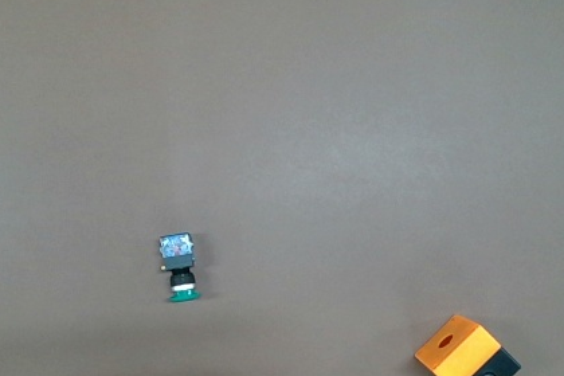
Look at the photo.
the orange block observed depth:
55.2 cm
